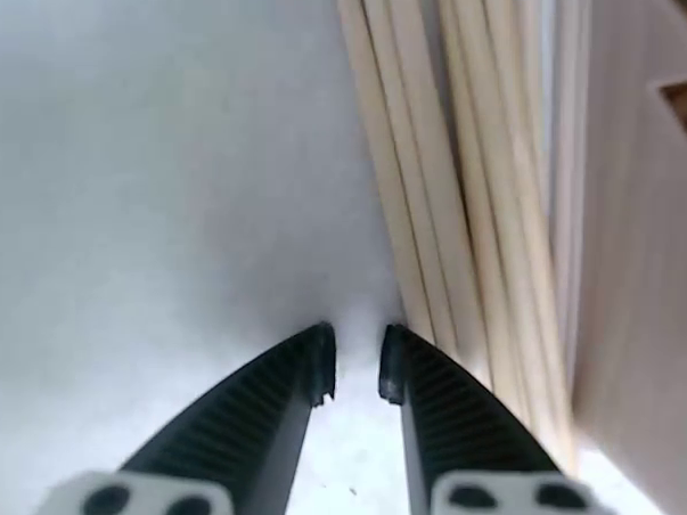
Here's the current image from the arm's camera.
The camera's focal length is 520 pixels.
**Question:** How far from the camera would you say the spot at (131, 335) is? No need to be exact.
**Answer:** roughly 15 cm

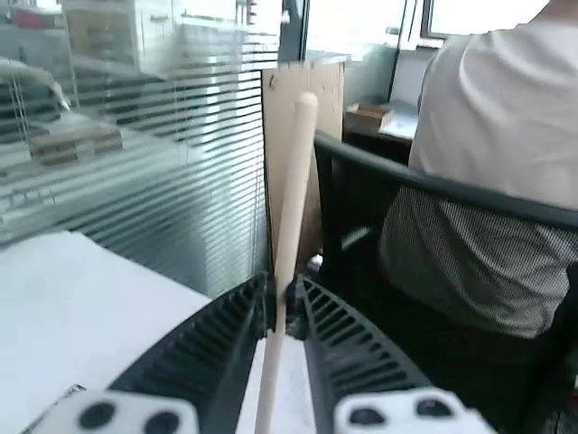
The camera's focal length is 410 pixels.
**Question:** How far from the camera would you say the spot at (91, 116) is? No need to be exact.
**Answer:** roughly 66 cm

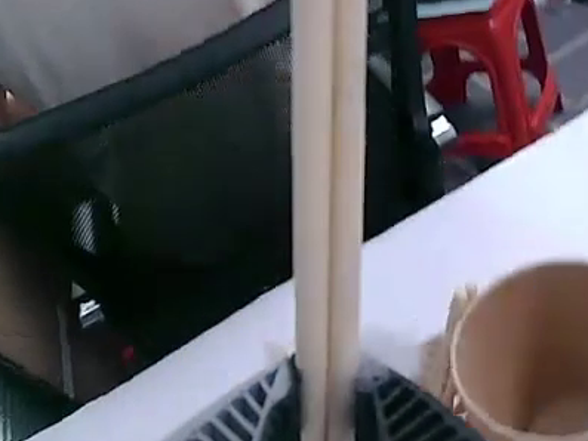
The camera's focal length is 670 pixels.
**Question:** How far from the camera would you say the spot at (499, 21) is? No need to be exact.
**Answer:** roughly 112 cm

